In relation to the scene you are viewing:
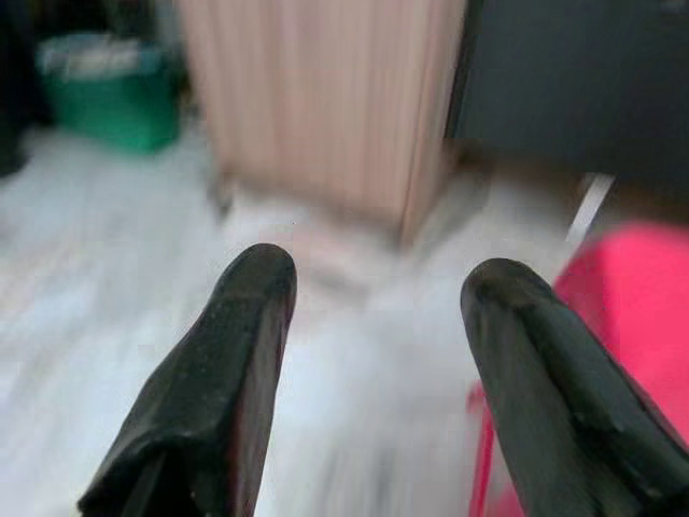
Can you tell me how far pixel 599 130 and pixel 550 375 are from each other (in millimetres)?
952

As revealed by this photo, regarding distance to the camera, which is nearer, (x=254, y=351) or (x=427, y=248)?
(x=254, y=351)

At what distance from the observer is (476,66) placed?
862 millimetres

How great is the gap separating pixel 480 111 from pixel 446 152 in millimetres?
153

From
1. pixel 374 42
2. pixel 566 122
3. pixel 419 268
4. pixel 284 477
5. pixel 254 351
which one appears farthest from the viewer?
pixel 419 268

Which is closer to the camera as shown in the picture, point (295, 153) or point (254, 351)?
point (254, 351)

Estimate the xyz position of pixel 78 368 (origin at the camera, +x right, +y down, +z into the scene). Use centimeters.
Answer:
(-50.4, 20.8, 80.6)

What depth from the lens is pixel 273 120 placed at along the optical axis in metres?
0.97

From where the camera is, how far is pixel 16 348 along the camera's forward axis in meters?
0.83

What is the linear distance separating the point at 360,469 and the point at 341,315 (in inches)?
11.96

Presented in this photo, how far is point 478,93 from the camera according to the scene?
2.930 ft

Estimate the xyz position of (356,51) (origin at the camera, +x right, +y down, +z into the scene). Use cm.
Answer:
(2.0, -38.0, 78.6)

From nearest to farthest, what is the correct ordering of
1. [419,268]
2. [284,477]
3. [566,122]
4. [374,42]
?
[284,477]
[374,42]
[566,122]
[419,268]

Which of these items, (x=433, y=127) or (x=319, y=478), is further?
(x=433, y=127)

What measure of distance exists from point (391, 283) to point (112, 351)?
0.58 meters

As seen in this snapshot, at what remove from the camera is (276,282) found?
0.282ft

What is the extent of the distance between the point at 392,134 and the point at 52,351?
2.590ft

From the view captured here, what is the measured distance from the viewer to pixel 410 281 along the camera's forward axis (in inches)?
37.85

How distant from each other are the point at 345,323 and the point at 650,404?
0.83 metres

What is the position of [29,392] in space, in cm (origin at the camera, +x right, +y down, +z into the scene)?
(-57.3, 24.3, 77.5)

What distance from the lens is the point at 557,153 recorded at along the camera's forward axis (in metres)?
0.90

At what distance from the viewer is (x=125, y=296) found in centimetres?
91.7

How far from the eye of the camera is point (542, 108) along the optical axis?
2.821 ft
